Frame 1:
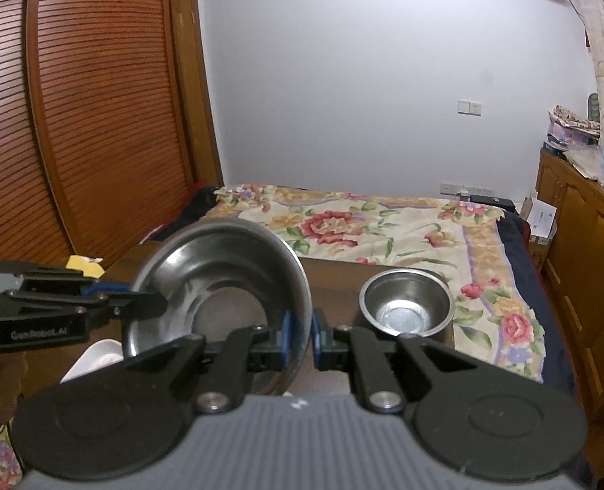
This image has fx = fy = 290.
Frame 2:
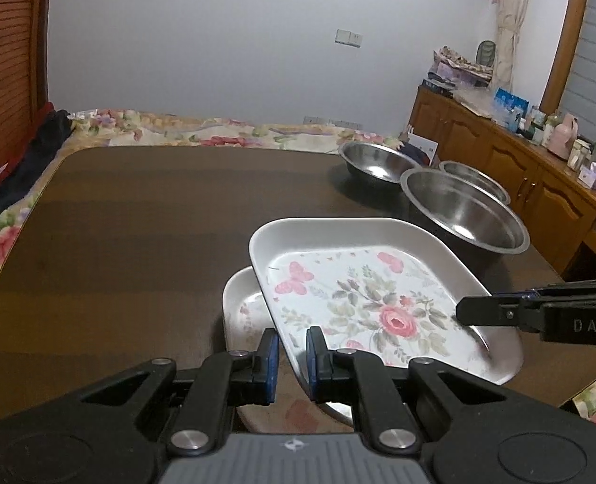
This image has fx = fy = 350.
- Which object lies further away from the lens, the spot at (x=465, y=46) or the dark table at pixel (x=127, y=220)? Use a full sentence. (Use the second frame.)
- Comparing how far the spot at (x=465, y=46) and the dark table at pixel (x=127, y=220) are from the camera, the farther is the spot at (x=465, y=46).
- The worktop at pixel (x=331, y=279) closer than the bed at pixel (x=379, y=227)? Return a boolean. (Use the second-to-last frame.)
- true
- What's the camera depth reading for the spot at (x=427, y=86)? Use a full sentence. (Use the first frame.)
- The z-distance from the camera to the spot at (x=427, y=86) is 1601 millimetres.
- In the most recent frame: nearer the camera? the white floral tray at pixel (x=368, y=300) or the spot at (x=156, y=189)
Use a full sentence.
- Of the spot at (x=156, y=189) and the white floral tray at pixel (x=368, y=300), the one nearer the lens is the white floral tray at pixel (x=368, y=300).
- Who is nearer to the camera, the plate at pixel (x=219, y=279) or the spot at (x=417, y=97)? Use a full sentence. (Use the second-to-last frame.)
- Of the spot at (x=417, y=97) and the plate at pixel (x=219, y=279), the one nearer the lens is the plate at pixel (x=219, y=279).
